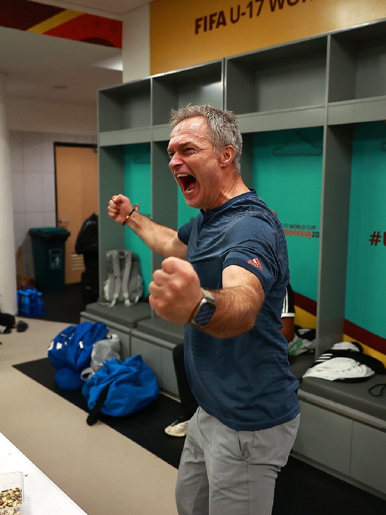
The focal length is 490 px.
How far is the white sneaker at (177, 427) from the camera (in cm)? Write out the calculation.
Edges: (164, 428), (187, 428)
Actual span across the view ≈ 14.9 cm
Span in the image = 187 - 164 = 23 px
Depth = focal length × actual span / span in the image = 490 × 14.9 / 23 = 317.4 cm
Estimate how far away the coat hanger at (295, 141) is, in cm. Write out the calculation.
Edges: (271, 149), (322, 149)
Actual span across the view ≈ 35.4 cm
Span in the image = 322 - 271 = 51 px
Depth = focal length × actual span / span in the image = 490 × 35.4 / 51 = 340.1 cm
